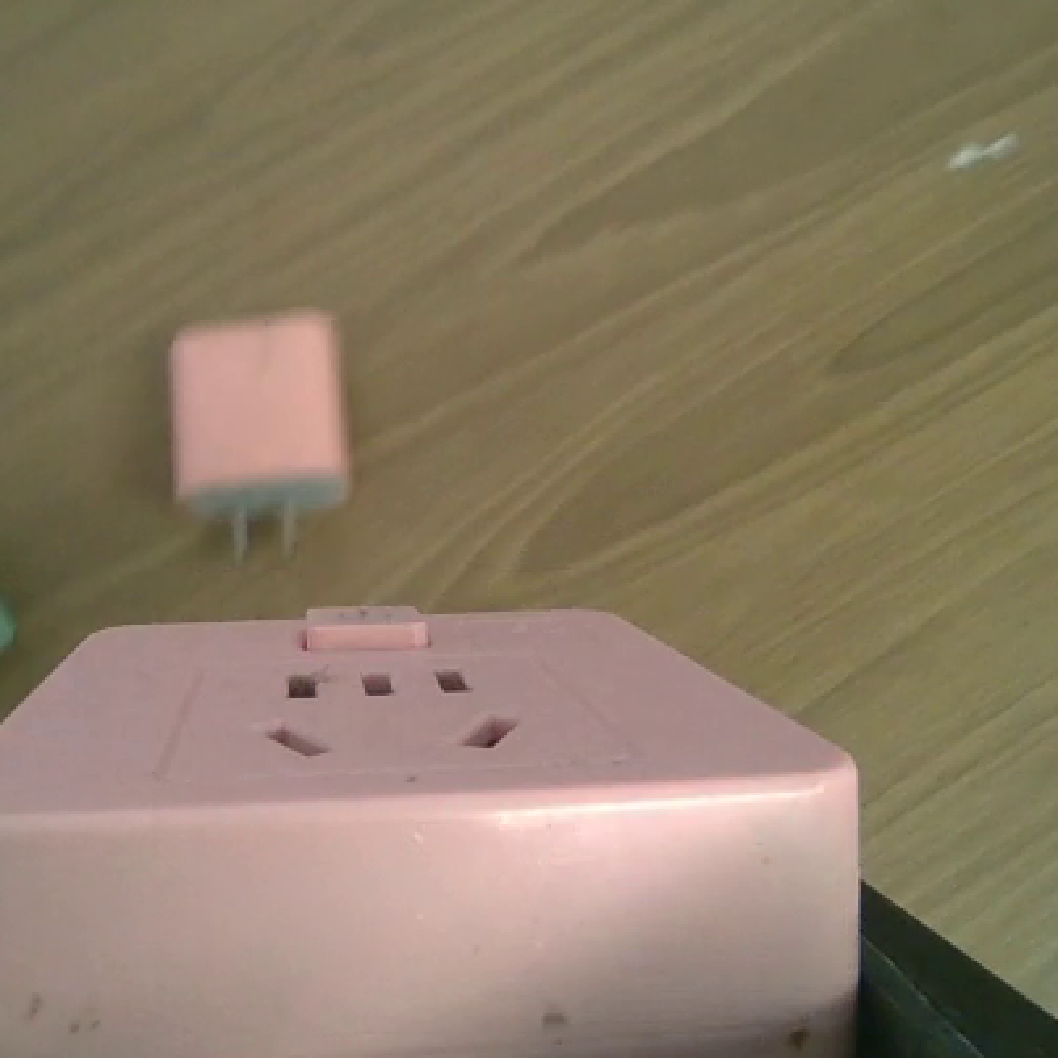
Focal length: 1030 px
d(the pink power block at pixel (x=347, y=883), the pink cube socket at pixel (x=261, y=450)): 19cm
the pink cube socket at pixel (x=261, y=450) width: 4cm
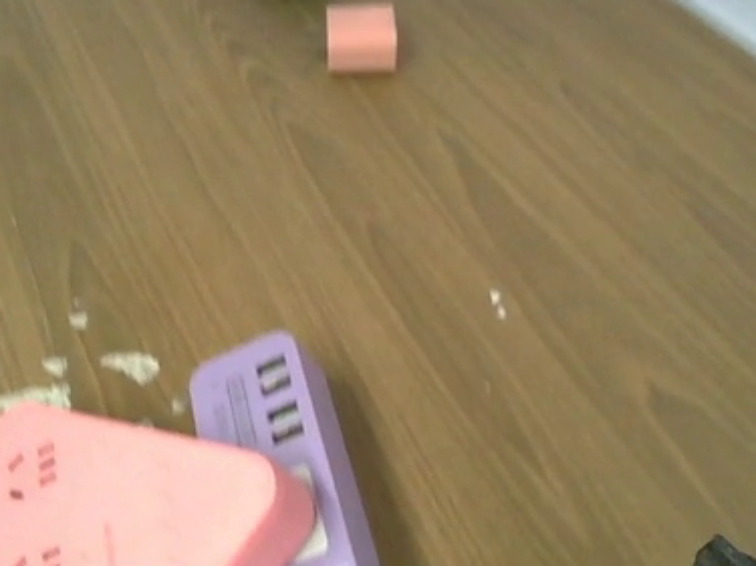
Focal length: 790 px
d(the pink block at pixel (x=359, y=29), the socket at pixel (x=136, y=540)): 34cm
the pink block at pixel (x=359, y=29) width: 4cm
